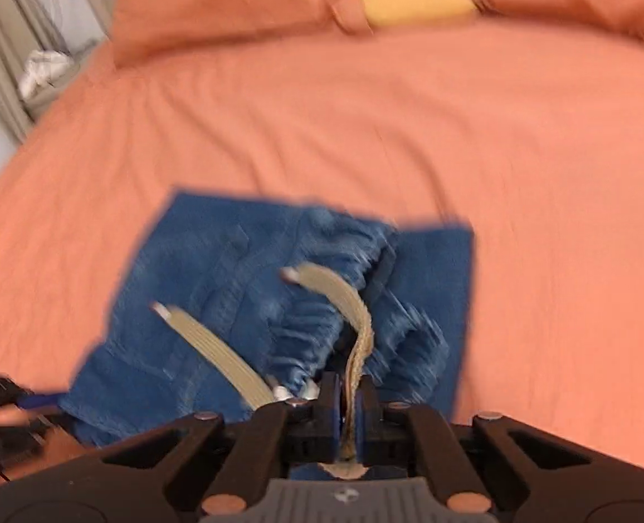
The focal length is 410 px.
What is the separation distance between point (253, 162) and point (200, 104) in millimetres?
224

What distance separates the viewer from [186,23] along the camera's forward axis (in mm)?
720

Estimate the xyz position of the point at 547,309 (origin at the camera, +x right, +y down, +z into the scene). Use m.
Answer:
(0.180, 0.036, 0.294)

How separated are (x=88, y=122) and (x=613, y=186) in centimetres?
94.3

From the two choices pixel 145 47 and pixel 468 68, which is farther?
pixel 145 47

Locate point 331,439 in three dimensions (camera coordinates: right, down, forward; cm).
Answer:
(0.2, 4.1, 9.0)

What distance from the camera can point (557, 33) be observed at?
49.8 cm

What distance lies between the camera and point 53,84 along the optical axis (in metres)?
1.202

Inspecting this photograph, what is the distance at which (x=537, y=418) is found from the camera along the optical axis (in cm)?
25.1

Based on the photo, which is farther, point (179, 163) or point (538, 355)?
point (179, 163)

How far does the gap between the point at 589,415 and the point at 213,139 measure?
0.548m

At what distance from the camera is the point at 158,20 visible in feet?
2.420

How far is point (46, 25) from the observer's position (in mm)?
1202

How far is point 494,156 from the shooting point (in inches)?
15.52

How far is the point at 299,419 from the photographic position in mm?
96

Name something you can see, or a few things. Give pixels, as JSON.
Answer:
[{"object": "flat khaki drawstring", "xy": [364, 332]}]

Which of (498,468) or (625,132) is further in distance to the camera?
(625,132)

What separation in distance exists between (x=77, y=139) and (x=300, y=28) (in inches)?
19.83
